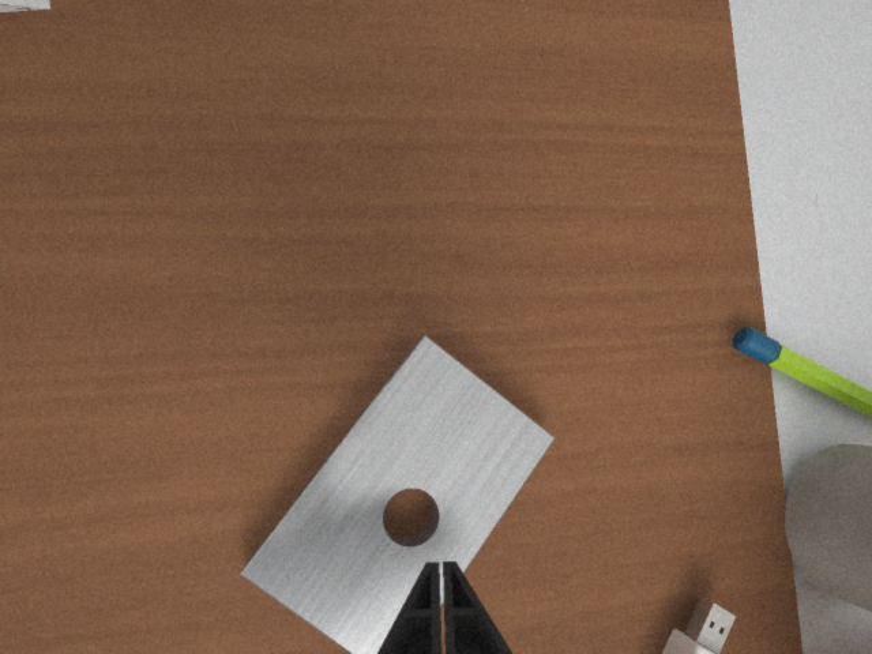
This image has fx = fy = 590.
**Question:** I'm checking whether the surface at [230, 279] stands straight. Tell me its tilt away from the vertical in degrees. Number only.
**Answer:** 90

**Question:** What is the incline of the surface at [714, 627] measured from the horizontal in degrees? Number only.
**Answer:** 0

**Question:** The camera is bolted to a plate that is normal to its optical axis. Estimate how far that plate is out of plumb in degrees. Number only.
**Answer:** 77

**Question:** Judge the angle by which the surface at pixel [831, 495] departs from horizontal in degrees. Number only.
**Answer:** 90

